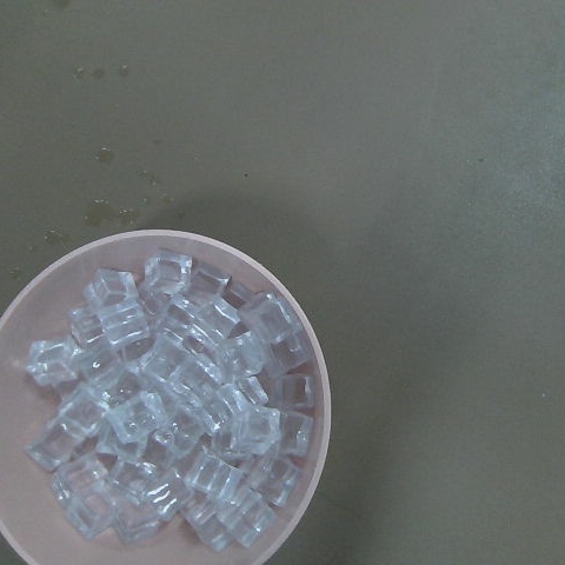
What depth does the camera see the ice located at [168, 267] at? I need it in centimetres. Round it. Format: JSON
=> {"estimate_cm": 33}
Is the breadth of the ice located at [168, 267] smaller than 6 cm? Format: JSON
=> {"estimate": true}
